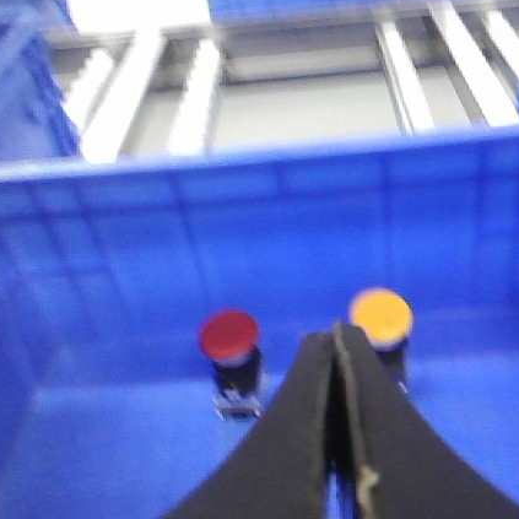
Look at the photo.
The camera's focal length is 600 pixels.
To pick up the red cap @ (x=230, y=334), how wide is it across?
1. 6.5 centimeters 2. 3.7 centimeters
2
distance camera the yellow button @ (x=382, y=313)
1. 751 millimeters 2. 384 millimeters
2
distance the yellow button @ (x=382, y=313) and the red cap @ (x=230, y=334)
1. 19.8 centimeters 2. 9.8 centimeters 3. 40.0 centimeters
2
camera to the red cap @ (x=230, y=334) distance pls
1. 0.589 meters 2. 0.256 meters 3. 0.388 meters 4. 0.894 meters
3
